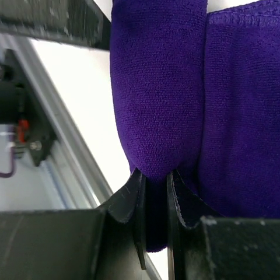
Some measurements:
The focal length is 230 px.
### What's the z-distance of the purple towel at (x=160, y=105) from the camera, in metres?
0.12 m

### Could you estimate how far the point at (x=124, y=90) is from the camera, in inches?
5 in

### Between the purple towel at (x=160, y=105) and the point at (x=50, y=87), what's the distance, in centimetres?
24 cm

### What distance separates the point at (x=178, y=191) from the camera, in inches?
4 in

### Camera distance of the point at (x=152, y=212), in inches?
5 in

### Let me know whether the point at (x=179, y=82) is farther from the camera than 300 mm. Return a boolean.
false

